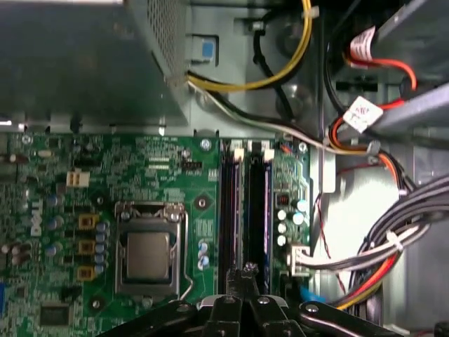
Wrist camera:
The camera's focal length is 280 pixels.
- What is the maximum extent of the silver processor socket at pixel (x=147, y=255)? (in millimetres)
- The longest visible dimension of the silver processor socket at pixel (x=147, y=255) is 66 mm.
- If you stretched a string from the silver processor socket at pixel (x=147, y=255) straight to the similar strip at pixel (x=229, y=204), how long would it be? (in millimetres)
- The similar strip at pixel (x=229, y=204) lies at a distance from the silver processor socket at pixel (x=147, y=255) of about 69 mm.
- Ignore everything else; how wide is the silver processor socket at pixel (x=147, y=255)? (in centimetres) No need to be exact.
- In reality, the silver processor socket at pixel (x=147, y=255) is 5 cm wide.
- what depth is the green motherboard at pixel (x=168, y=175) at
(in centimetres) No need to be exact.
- Looking through the camera, the green motherboard at pixel (x=168, y=175) is about 21 cm away.
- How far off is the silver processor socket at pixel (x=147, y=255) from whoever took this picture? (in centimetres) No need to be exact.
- The silver processor socket at pixel (x=147, y=255) is at a depth of 20 cm.
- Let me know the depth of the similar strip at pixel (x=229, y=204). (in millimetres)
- The camera is separated from the similar strip at pixel (x=229, y=204) by 203 mm.
